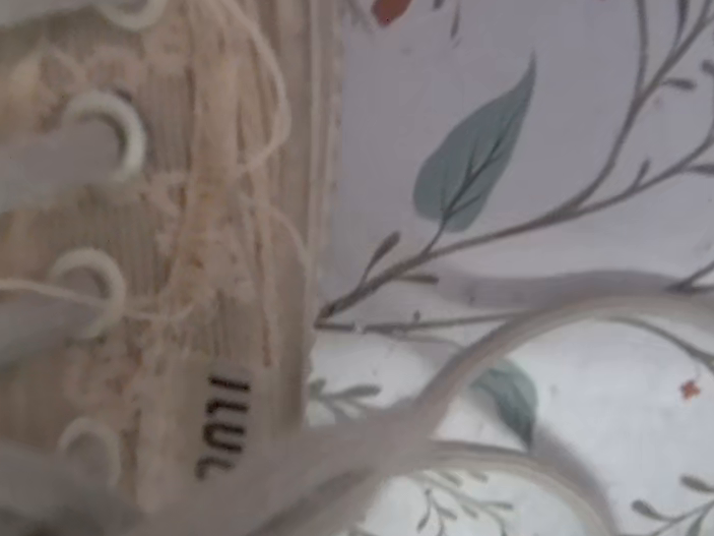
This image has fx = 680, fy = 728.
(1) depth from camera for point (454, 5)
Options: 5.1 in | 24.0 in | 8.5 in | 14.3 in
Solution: 5.1 in
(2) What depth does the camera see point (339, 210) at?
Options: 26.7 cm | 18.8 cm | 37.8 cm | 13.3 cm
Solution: 13.3 cm
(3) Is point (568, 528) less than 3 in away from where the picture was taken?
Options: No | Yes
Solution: No
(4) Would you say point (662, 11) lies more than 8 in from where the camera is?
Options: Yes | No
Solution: No
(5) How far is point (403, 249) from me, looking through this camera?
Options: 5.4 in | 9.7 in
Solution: 5.4 in
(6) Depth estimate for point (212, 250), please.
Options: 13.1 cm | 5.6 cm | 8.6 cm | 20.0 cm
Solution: 8.6 cm
